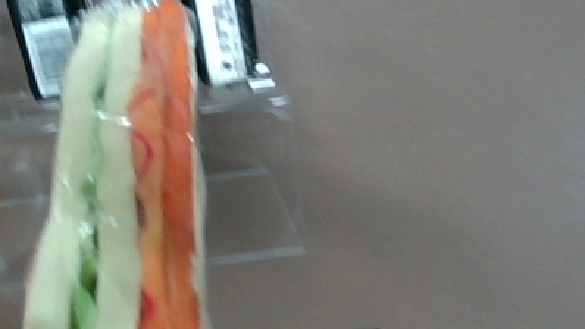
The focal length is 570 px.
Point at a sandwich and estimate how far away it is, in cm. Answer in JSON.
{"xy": [122, 215], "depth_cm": 18.2}
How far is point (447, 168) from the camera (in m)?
0.418
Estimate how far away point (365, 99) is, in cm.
40.6
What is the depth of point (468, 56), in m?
0.405
